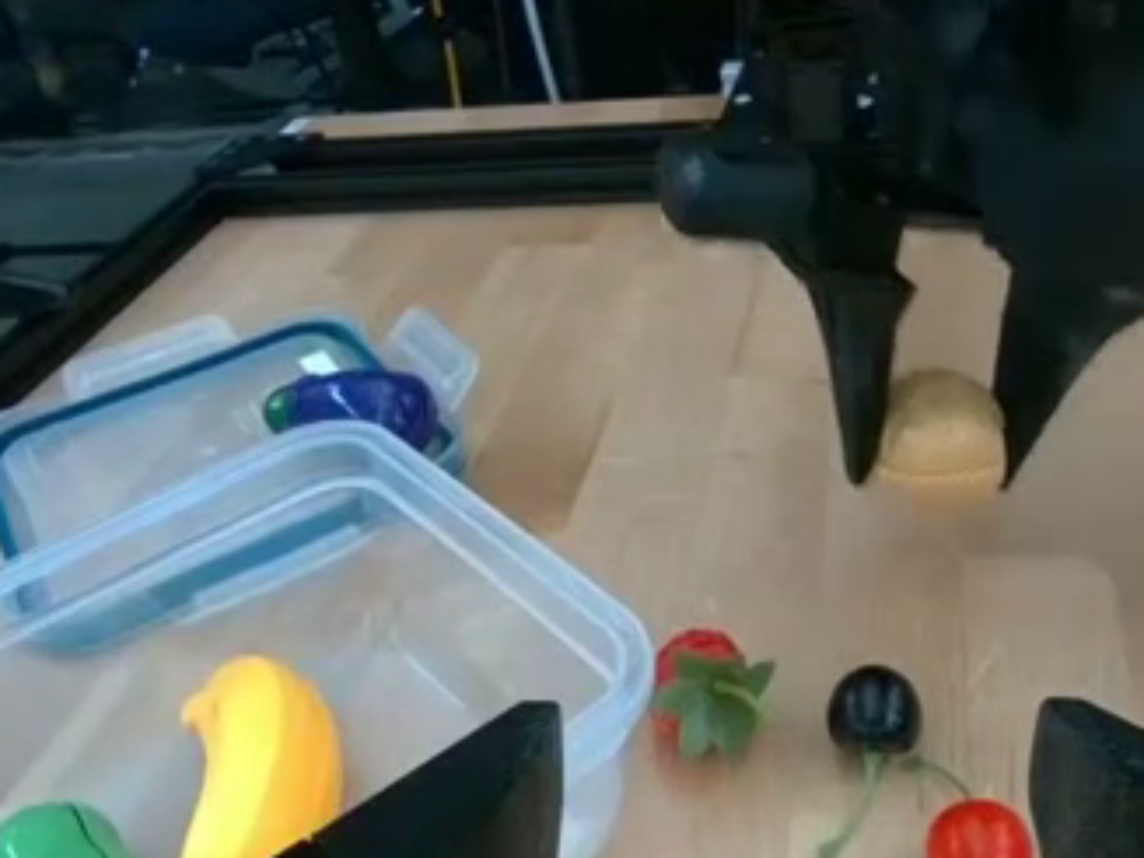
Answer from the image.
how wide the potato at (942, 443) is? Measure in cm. In reality, the potato at (942, 443) is 4 cm wide.
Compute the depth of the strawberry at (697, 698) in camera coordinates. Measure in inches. Along the camera's viewing axis, the strawberry at (697, 698) is 12 in out.
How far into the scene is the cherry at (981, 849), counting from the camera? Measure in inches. The cherry at (981, 849) sits 11 in from the camera.
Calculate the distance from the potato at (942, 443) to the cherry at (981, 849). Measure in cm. In the real scene, the potato at (942, 443) and the cherry at (981, 849) are separated by 12 cm, point to point.
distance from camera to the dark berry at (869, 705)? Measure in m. Measured from the camera, the dark berry at (869, 705) is 0.30 m away.
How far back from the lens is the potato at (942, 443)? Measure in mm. The estimated depth of the potato at (942, 443) from the camera is 333 mm.
